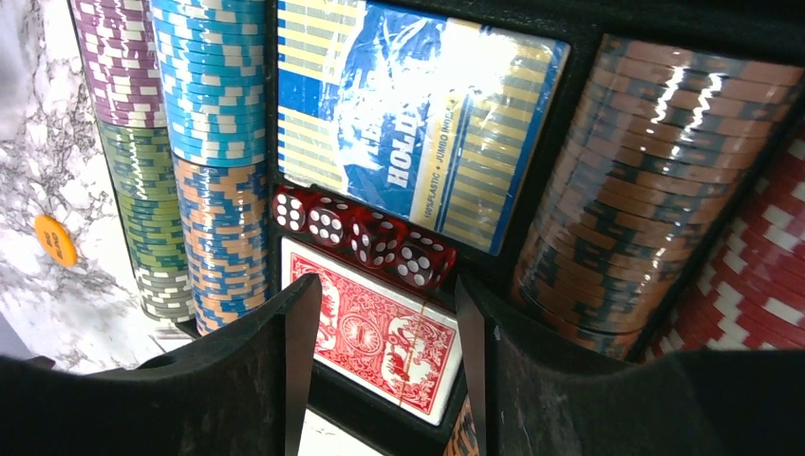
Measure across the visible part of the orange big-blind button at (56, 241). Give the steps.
Actual span ~ 4.9 cm
Endpoints: (39, 216), (72, 265)
Span in pixels = sqrt((72 - 39)**2 + (265 - 216)**2) = 59 px
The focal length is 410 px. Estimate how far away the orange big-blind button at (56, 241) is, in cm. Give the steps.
Depth = focal length * actual span / span in pixels = 410 * 4.9 / 59 = 34.1 cm
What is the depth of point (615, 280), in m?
0.10
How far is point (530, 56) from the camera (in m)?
0.10
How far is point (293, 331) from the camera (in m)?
0.11
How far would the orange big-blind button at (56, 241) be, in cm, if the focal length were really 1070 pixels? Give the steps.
Depth = focal length * actual span / span in pixels = 1070 * 4.9 / 59 = 88.9 cm
